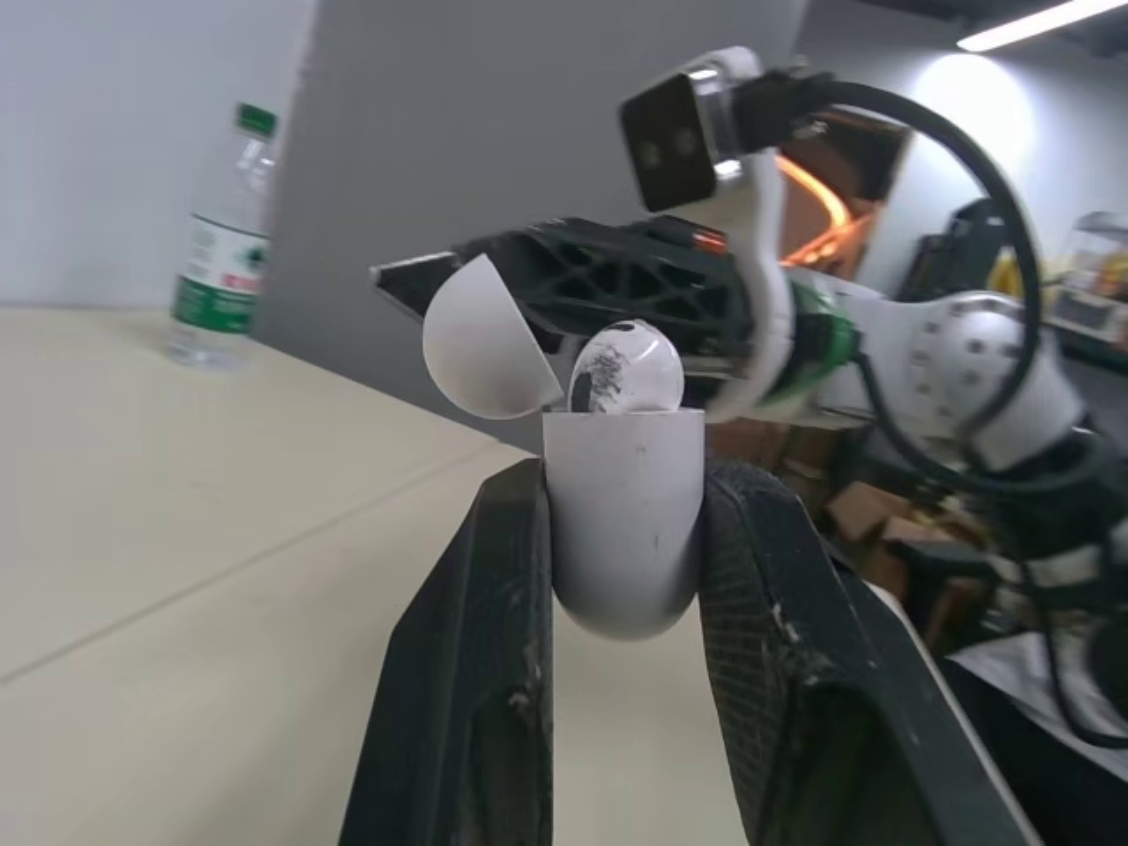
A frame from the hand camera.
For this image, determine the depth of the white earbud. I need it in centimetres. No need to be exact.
8 centimetres, roughly.
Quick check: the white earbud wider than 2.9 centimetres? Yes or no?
No
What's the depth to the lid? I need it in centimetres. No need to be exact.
I'd say 10 centimetres.
